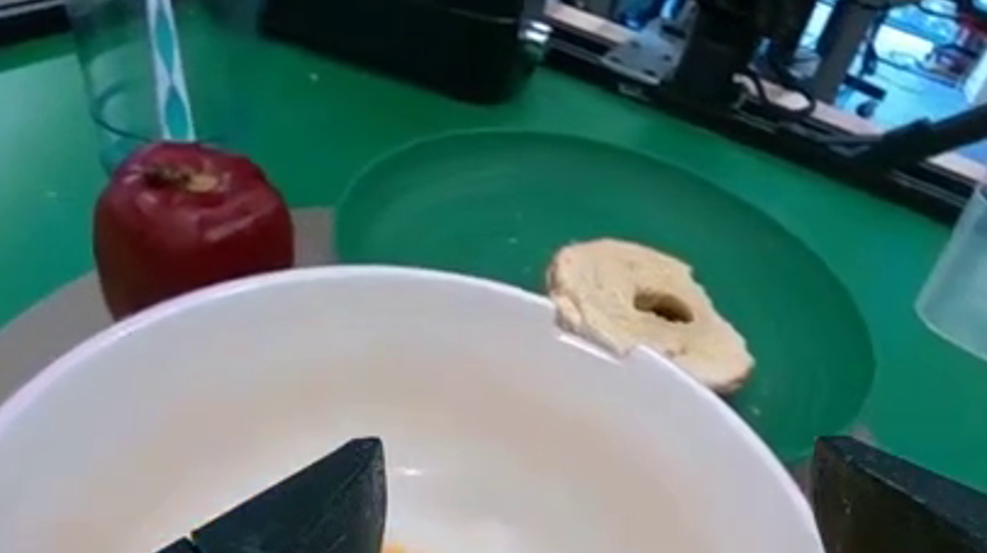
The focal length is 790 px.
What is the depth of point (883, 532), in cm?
8.8
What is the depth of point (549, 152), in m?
0.455
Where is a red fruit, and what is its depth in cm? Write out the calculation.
Location: (193, 227)
Edges: (93, 244), (274, 189)
Apparent size = √((274 - 93)² + (244 - 189)²) = 189 px
True size ≈ 6.2 cm
Depth = focal length × true size / apparent size = 790 × 6.2 / 189 = 25.9 cm
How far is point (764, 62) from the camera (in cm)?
64.1
